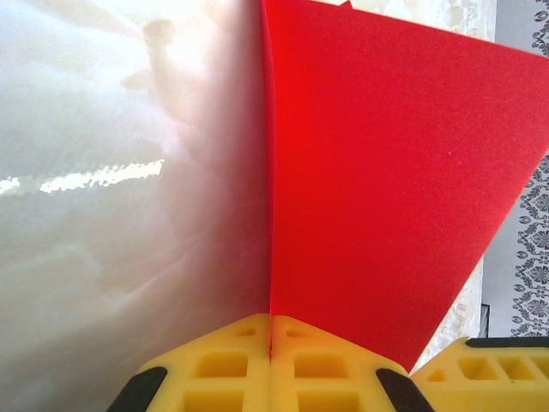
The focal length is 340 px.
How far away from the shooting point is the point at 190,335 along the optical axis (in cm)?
8.9

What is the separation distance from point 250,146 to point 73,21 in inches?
2.06

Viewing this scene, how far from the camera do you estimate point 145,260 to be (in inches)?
3.05

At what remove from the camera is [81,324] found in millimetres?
68

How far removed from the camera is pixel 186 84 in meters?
0.082

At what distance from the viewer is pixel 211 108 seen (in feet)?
0.291

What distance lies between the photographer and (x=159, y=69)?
0.077 metres

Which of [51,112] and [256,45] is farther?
[256,45]

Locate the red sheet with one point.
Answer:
(377, 172)

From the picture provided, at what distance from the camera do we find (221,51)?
0.090 meters

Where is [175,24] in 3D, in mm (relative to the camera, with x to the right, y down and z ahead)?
(-22, -43, 79)

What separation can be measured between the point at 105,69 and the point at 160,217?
33 mm

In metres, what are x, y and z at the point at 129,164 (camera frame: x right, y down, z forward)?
(-0.030, -0.010, 0.073)

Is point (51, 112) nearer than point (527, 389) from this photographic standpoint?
Yes

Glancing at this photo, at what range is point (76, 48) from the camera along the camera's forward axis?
0.063 metres

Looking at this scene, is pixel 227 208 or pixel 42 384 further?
pixel 227 208

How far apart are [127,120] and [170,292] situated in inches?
1.64
